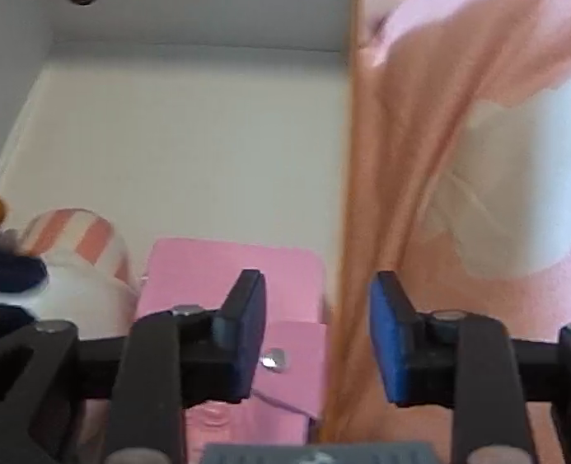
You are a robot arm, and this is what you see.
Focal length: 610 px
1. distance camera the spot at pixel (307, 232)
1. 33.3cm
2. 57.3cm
1
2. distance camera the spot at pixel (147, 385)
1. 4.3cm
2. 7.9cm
2
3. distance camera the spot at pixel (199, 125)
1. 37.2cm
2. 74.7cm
1
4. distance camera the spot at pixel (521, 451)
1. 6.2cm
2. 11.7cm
1
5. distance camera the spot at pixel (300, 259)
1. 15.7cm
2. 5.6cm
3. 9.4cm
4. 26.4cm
4
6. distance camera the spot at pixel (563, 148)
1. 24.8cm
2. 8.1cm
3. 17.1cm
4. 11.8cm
1
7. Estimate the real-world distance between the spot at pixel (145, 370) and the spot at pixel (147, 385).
0.5cm
